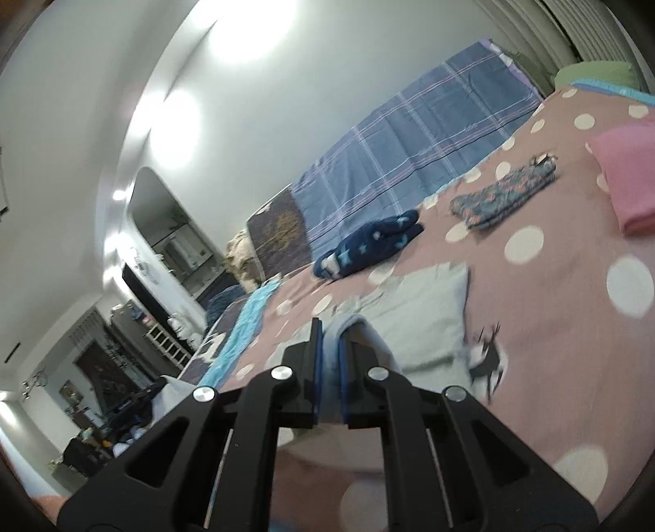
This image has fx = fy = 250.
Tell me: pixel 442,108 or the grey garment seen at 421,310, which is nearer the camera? grey garment seen at 421,310
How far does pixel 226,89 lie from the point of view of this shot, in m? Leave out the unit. 1.390
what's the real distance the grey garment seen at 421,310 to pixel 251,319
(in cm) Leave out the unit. 82.2
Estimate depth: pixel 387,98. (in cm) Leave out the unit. 114.1
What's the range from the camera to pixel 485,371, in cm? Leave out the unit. 21.0
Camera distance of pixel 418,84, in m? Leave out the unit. 0.967
